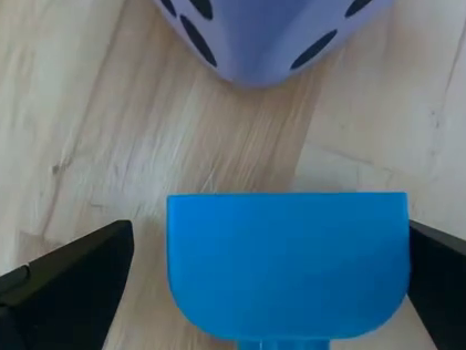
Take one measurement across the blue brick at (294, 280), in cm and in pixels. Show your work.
Real size ~ 6.0 cm
Edges: (170, 282), (409, 280)
Size in the image = sqrt((409 - 170)**2 + (282 - 280)**2) = 239 px
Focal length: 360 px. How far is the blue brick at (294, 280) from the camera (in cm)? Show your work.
Distance = focal length * real size / size in the image = 360 * 6.0 / 239 = 9.0 cm
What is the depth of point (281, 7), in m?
0.07
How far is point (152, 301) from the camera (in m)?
0.12
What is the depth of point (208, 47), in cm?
9.8
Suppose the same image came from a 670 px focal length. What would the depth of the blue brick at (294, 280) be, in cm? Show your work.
Distance = focal length * real size / size in the image = 670 * 6.0 / 239 = 16.8 cm
